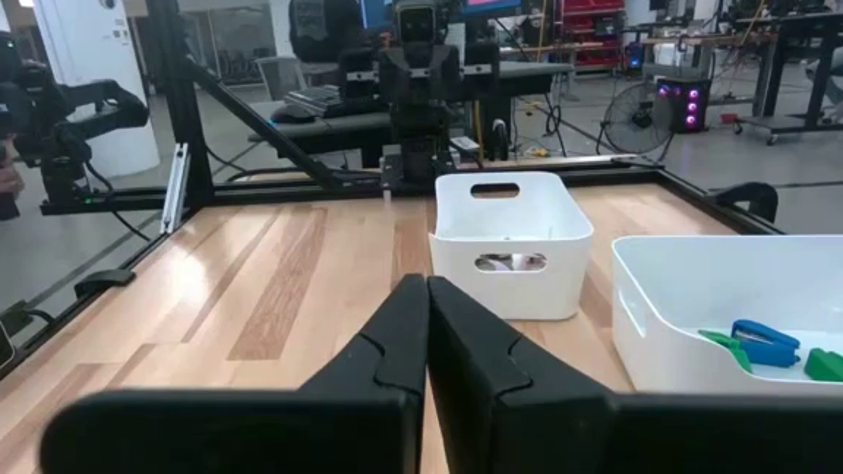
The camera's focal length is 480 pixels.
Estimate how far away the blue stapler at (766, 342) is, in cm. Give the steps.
Actual size ≈ 2.8 cm
Endpoints: (759, 364), (771, 328)
Size in pixels = √((771 − 759)² + (364 − 328)²) = 38 px
Depth = focal length × actual size / size in pixels = 480 × 2.8 / 38 = 35.4 cm
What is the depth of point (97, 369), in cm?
39.9
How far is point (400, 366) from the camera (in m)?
0.065
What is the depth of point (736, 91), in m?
4.741
